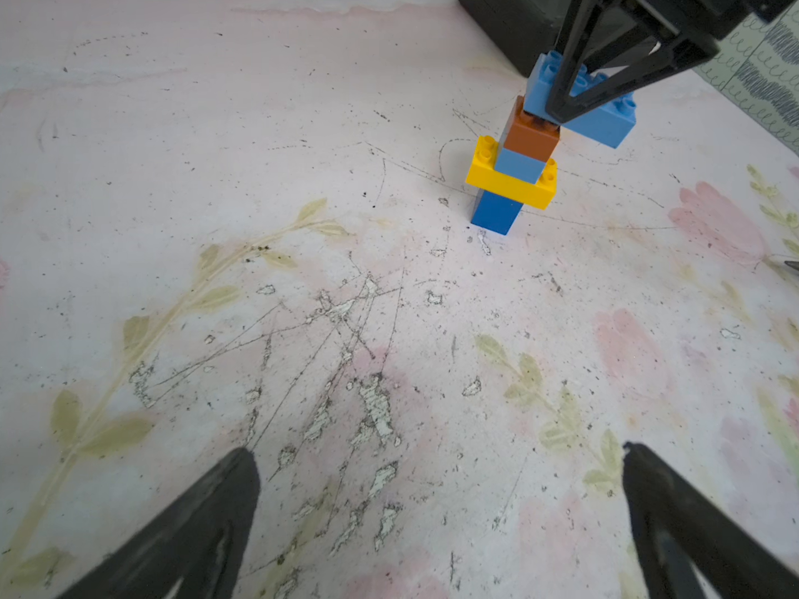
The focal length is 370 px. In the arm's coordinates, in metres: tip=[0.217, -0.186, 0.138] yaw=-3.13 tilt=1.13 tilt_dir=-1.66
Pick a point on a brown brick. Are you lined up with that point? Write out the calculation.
Brown brick: at (530, 136)
Going straight down, the gripper lands at: (390, 515)
Error right in the image: about 0.065 m
Error up in the image: about 0.185 m
Image right, in the arm's axes = (cos(yaw), sin(yaw)) = (cos(-3.13), sin(-3.13)) = (-1.000, -0.012)
Image up, in the arm's axes = (-sin(yaw), cos(yaw)) = (0.012, -1.000)
Move = error right * image right + error up * image up = 0.065 * (-1.000, -0.012) + 0.185 * (0.012, -1.000) = (-0.063, -0.186) m
New position = tip + move = (0.217, -0.186) + (-0.063, -0.186) = (0.154, -0.372) m
Distance to move = sqrt((-0.063)^2 + (-0.186)^2) = 0.196 m
Lined up (within 0.02 m)? 0.196 >= 0.02, so no
